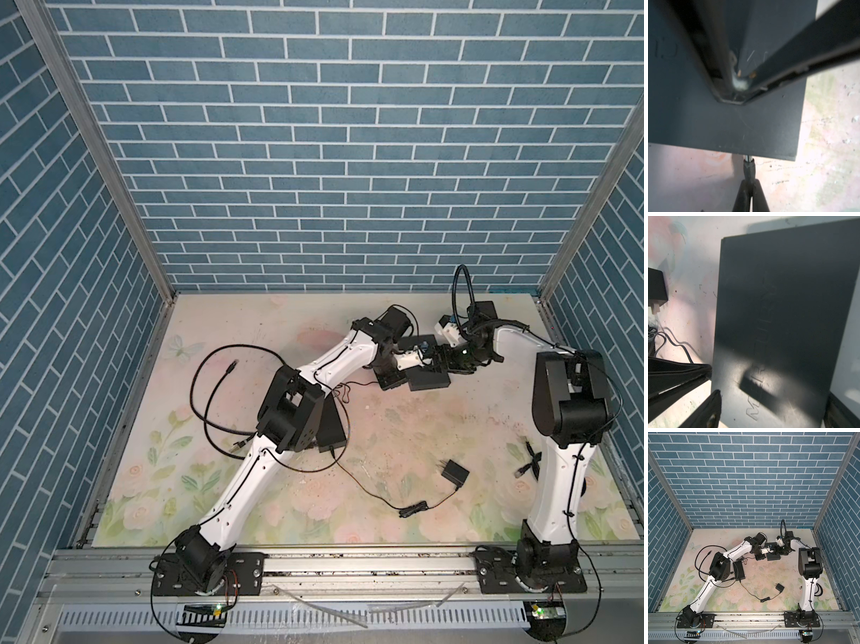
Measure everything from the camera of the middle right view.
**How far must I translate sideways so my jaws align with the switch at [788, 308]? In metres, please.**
0.015 metres right

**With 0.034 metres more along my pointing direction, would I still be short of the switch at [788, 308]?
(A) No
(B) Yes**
A

